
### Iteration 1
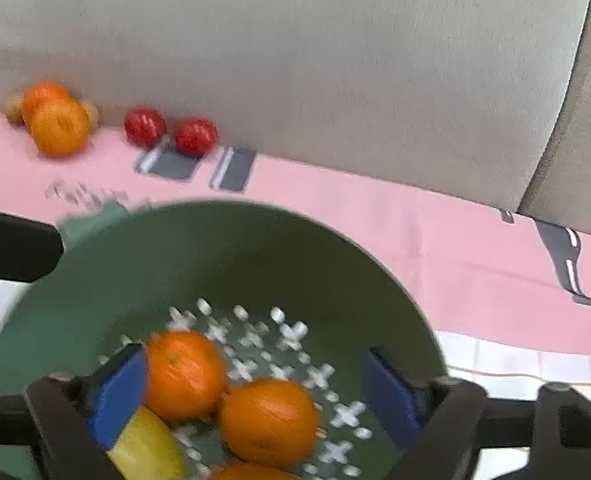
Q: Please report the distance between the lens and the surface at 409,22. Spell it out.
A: twelve inches
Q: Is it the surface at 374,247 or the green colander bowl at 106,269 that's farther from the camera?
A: the surface at 374,247
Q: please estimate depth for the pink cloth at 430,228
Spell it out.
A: thirteen inches

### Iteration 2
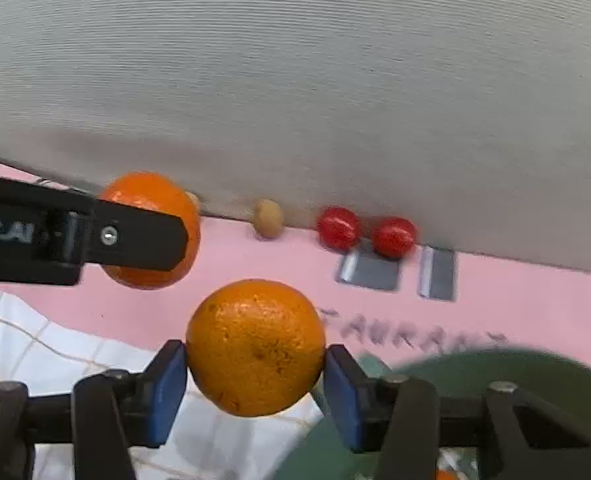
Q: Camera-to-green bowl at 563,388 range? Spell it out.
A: eight inches
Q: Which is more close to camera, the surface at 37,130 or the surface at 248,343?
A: the surface at 248,343
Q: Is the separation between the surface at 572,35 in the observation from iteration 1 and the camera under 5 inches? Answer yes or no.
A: no
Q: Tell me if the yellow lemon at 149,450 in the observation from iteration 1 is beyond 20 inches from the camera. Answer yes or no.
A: no

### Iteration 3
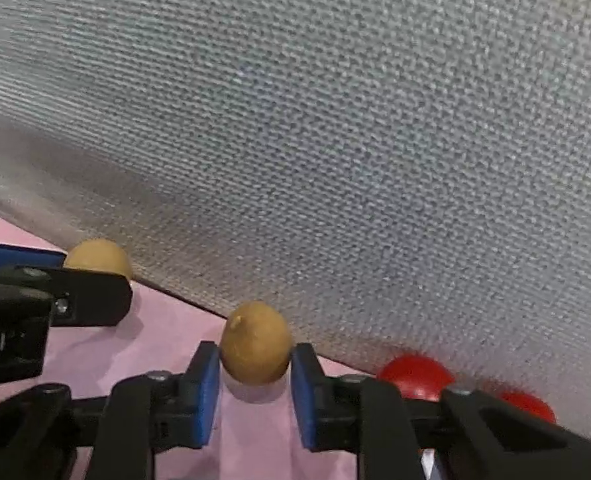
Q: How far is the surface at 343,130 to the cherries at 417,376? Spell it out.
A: three inches
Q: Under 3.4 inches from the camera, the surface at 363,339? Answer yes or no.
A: no
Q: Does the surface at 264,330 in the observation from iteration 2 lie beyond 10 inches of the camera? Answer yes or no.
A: no

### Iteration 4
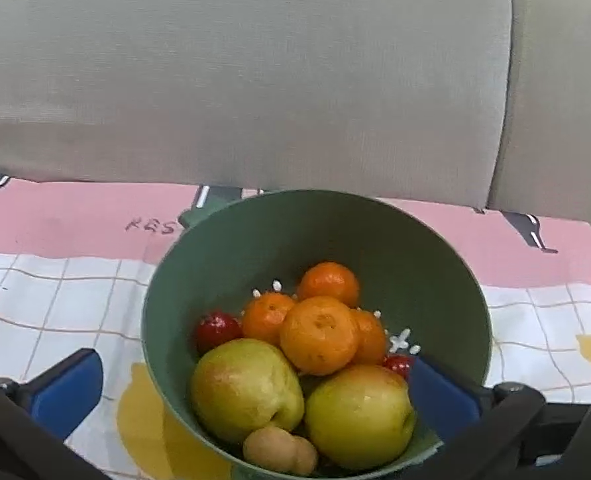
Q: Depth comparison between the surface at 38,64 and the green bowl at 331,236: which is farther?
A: the surface at 38,64
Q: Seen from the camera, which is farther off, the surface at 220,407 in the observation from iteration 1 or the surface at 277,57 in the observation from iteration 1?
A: the surface at 277,57 in the observation from iteration 1
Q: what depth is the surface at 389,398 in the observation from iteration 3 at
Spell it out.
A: four inches
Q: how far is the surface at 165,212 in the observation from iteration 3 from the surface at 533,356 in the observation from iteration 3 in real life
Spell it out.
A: five inches
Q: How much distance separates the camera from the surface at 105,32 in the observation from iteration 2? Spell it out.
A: fourteen inches
